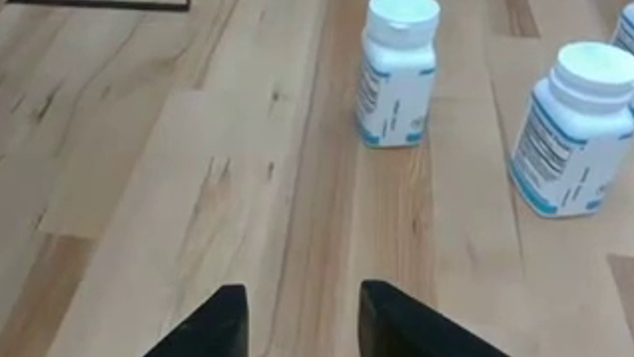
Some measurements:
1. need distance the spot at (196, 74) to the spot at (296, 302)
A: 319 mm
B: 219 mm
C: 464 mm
B
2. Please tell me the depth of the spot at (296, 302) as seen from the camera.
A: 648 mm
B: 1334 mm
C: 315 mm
C
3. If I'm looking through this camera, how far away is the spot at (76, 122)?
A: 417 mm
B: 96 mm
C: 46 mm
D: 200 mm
A
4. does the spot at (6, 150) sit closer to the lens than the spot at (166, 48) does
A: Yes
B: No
A
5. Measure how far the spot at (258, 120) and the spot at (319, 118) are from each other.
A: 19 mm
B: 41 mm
B
